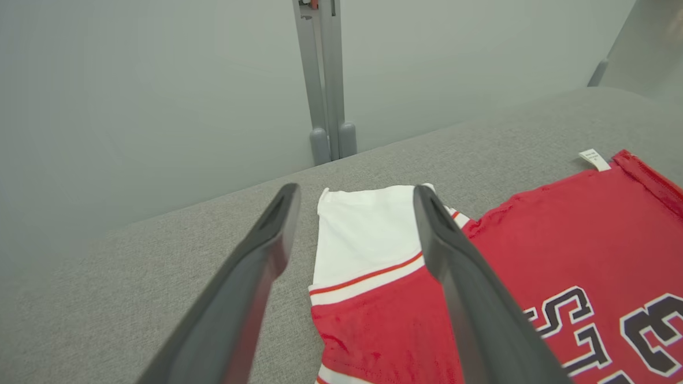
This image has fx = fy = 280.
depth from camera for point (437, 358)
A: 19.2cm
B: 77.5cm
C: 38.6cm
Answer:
A
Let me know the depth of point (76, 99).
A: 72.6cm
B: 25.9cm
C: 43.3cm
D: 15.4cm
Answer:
C
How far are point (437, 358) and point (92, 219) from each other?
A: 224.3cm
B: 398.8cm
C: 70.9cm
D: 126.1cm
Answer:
C
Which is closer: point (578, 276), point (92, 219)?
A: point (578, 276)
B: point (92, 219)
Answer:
A
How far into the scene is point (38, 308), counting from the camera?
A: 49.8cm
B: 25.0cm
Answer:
B
